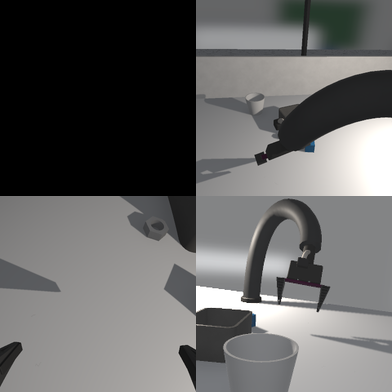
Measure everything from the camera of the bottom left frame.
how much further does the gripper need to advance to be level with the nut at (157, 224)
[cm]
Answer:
13.0 cm
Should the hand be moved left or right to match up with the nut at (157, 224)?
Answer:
right
